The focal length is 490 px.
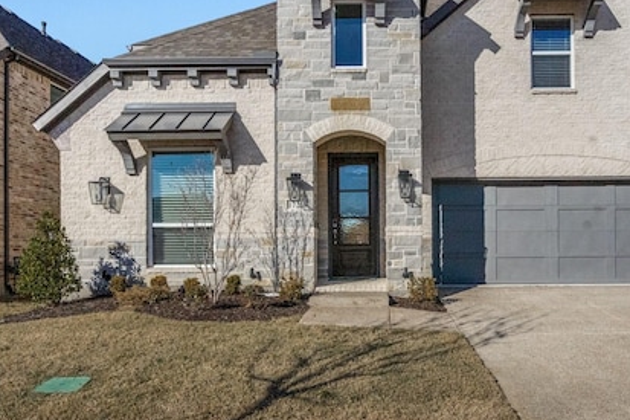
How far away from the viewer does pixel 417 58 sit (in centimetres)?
957

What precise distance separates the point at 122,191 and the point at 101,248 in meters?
1.24

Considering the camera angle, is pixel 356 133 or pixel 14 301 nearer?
pixel 356 133

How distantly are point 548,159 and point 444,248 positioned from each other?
3.05m

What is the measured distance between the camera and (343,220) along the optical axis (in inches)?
444

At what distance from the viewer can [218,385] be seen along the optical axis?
5.14 metres

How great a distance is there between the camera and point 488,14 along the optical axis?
1042 centimetres

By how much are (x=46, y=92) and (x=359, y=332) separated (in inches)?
482

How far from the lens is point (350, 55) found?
32.7 feet

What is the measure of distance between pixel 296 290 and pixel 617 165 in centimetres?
754

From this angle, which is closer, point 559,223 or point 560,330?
point 560,330

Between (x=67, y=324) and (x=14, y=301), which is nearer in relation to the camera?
(x=67, y=324)

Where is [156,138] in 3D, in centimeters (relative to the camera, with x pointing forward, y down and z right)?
(975, -138, -297)

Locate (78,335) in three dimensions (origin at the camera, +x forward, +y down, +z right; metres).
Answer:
(7.36, 1.73, -3.25)

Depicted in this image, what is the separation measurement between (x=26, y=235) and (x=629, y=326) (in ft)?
45.5

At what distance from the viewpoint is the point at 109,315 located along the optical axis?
8.67 m

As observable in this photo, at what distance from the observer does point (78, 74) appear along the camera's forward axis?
54.0ft

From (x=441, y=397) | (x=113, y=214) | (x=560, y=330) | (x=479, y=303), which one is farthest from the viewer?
(x=113, y=214)

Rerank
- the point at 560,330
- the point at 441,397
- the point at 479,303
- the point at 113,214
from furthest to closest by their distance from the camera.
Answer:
the point at 113,214, the point at 479,303, the point at 560,330, the point at 441,397

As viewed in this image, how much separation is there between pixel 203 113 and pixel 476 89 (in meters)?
5.87

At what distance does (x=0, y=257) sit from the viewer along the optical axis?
1279cm

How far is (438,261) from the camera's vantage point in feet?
35.0

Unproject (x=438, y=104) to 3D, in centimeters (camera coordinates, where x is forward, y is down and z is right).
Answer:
(1055, -235, 277)
